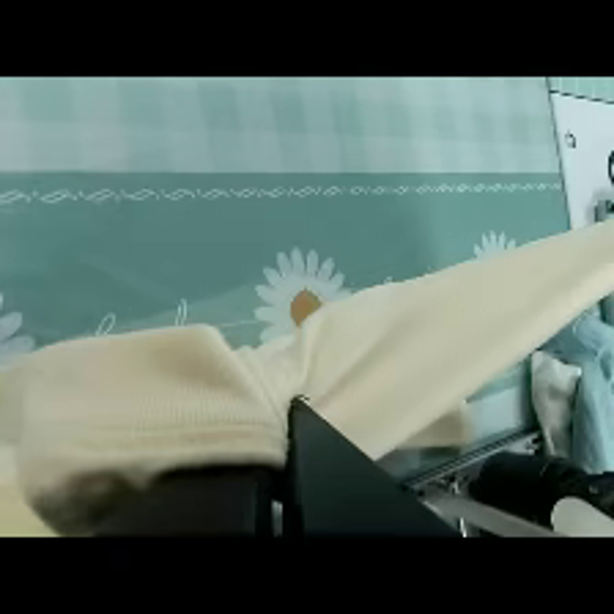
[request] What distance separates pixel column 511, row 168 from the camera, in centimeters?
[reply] 84.6
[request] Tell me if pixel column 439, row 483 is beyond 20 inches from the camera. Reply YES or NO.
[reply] YES.
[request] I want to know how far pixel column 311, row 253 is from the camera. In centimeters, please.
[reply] 63.2
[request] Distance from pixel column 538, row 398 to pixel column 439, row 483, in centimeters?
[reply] 20.8
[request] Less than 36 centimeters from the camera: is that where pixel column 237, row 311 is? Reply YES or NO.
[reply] NO.
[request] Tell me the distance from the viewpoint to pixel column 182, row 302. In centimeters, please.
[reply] 54.2
